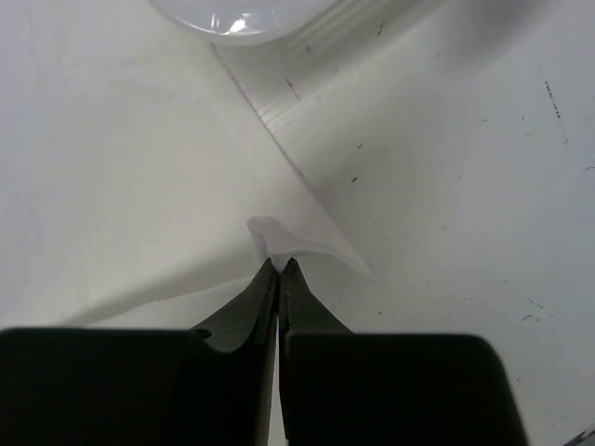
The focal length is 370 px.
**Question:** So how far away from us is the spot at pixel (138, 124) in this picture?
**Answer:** 219 millimetres

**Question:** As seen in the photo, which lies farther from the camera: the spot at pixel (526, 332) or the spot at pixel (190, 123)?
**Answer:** the spot at pixel (526, 332)

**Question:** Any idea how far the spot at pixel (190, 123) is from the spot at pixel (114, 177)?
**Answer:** 58 millimetres

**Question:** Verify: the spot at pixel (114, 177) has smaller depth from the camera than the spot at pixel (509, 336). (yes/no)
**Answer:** yes

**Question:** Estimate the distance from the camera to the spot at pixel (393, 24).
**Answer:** 219 millimetres

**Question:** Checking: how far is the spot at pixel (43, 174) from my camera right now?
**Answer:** 220 millimetres

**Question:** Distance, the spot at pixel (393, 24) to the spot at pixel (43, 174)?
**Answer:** 232 millimetres

